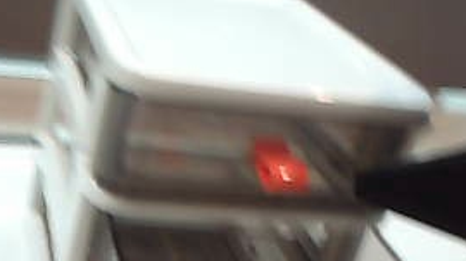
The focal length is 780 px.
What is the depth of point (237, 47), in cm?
33.8
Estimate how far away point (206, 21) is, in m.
0.370
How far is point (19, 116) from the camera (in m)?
0.614
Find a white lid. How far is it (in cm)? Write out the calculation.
Location: (188, 37)
Edges: (85, 23), (398, 68)
Size in the image = √((398 − 85)² + (68 − 23)²) = 316 px
Physical size ≈ 14.1 cm
Depth = focal length × physical size / size in the image = 780 × 14.1 / 316 = 34.8 cm
